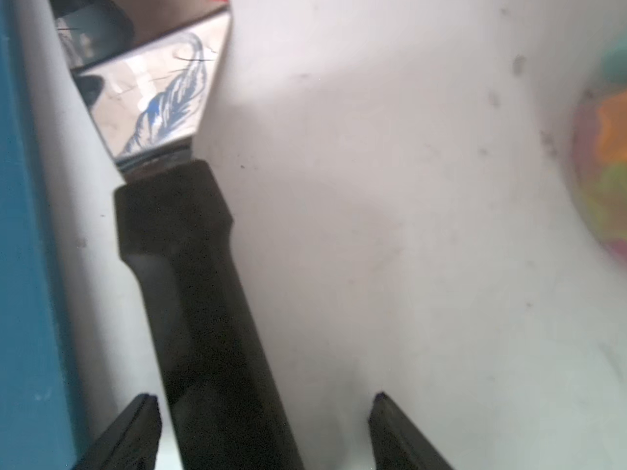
Is pixel column 390, row 342 less than 6cm away from where the picture was taken?
Answer:
nope
What's the distance from my viewpoint to pixel column 273, row 92? No need to be exact.
Answer:
approximately 10cm
Pixel column 344, row 174 — depth? No need to be exact.
Answer:
approximately 10cm
How far away from the viewer does pixel column 315, row 61 sit? No need to be exact.
Answer:
approximately 10cm
Distance of pixel column 108, row 168 from the lens? No need to be exact.
Answer:
approximately 10cm
How far is pixel column 315, row 61 to pixel column 206, row 408? No need to be exact.
Answer:
approximately 10cm
Is distance camera to pixel column 206, row 408 smaller than 20cm?
Answer:
yep
